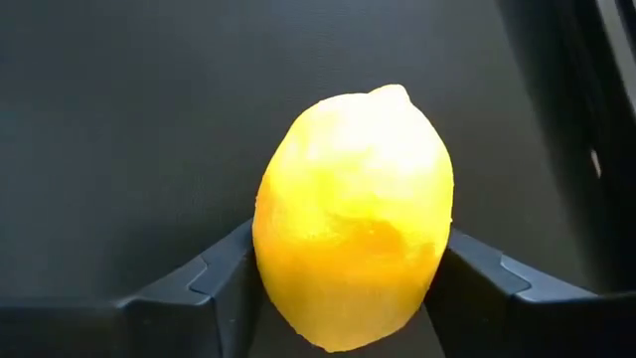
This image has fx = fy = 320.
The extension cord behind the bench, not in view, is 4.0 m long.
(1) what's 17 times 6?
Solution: 17 times 6 is 102.
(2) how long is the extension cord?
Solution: 4.0 m
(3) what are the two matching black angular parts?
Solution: They're the fingers of the gripper.
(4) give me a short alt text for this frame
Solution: A lemon between two black gripper fingers over a dark surface.
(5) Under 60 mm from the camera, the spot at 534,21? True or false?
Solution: False
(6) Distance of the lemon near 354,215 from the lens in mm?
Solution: 69 mm
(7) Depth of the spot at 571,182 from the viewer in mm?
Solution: 130 mm
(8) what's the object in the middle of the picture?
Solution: a lemon
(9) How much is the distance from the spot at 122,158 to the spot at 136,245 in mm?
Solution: 32 mm
